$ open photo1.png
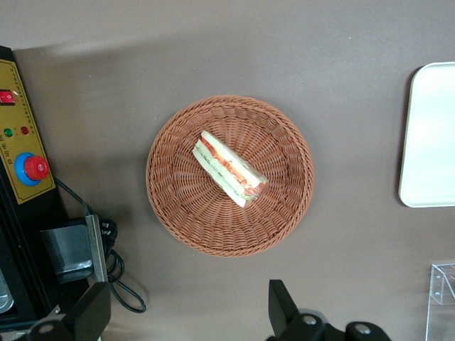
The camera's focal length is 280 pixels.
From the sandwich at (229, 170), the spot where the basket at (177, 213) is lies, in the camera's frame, 9.7 cm left, 8.1 cm down and 9.8 cm forward.
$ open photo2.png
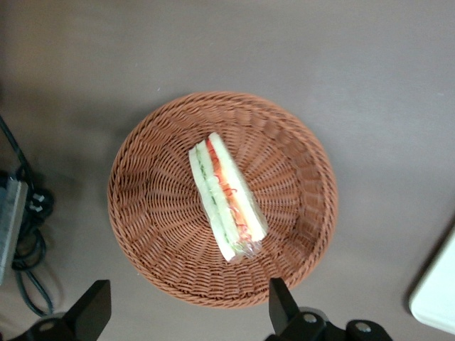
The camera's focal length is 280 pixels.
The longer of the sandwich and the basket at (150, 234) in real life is the basket.
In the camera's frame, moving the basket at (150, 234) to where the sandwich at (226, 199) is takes 11.1 cm right, 6.0 cm up and 10.2 cm back.
